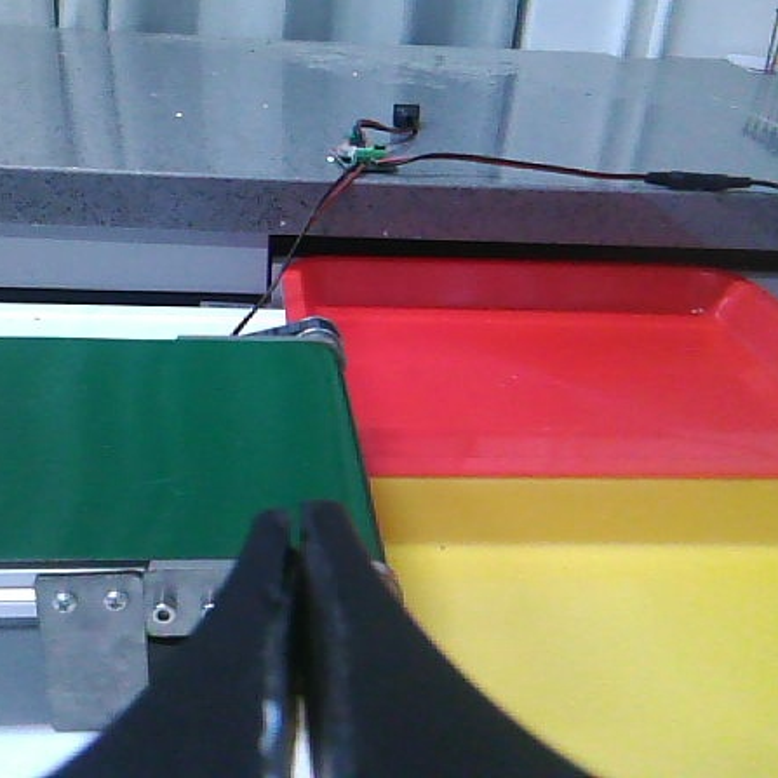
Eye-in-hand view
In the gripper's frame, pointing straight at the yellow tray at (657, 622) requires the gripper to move down.
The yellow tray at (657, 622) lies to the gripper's right.
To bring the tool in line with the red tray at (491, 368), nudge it right.
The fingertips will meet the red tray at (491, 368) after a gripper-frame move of 12 centimetres to the right, 13 centimetres down and 39 centimetres forward.
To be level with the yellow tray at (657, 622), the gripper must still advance 18 centimetres.
